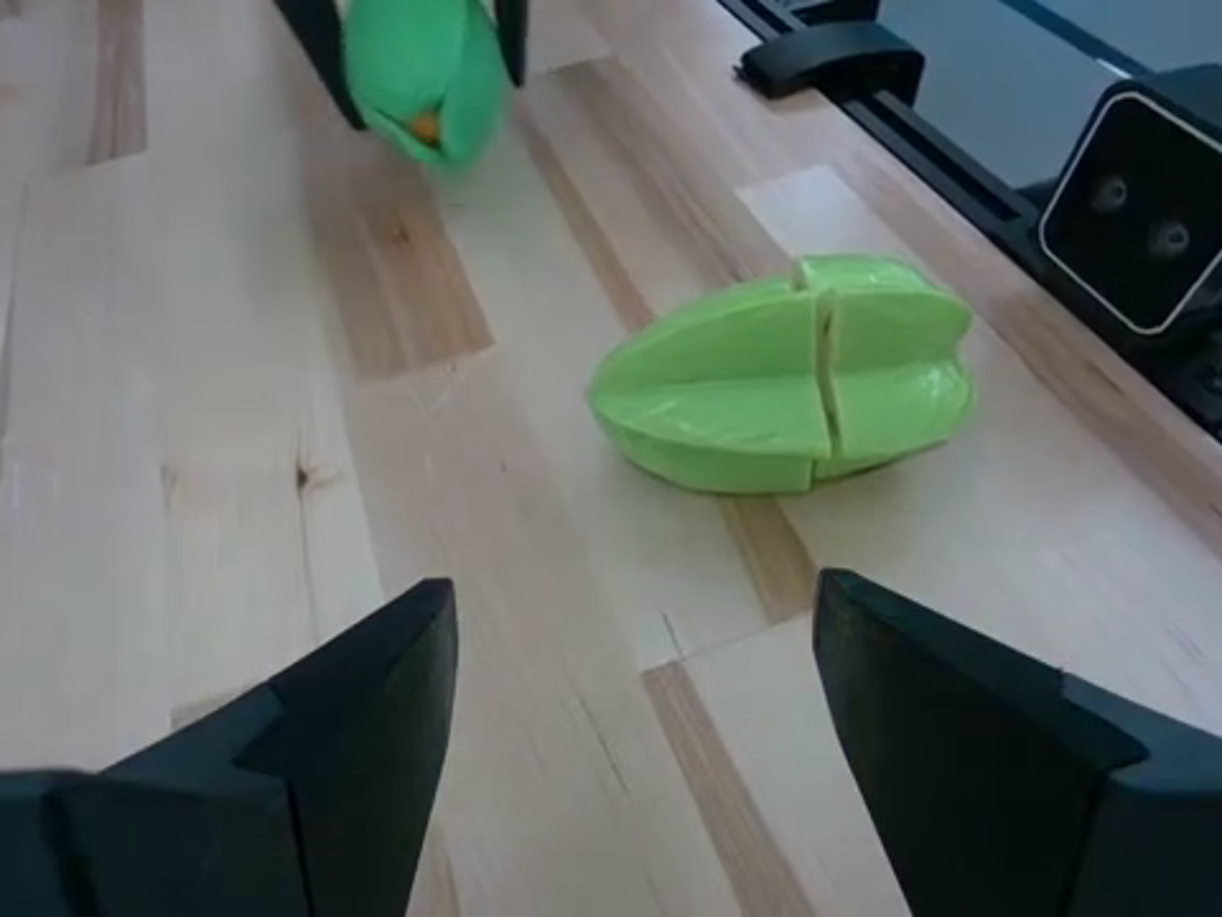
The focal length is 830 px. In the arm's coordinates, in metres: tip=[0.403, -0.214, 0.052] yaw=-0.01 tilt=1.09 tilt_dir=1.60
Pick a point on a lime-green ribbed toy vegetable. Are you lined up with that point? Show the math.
Lime-green ribbed toy vegetable: at (793, 380)
Going straight down, the gripper lands at: (631, 784)
Gap right in the image ~ 0.036 m
Gap up in the image ~ 0.066 m
Image right, in the arm's axes = (cos(yaw), sin(yaw)) = (cos(-0.01), sin(-0.01)) = (1.000, -0.010)
Image up, in the arm's axes = (-sin(yaw), cos(yaw)) = (0.010, 1.000)
Move = gap right * image right + gap up * image up = 0.036 * (1.000, -0.010) + 0.066 * (0.010, 1.000) = (0.037, 0.066) m
Goal = tip + move = (0.403, -0.214) + (0.037, 0.066) = (0.440, -0.148) m
Length of the move = sqrt(0.037**2 + 0.066**2) = 0.076 m
Lined up (within 0.02 m)? 0.076 >= 0.02, so no
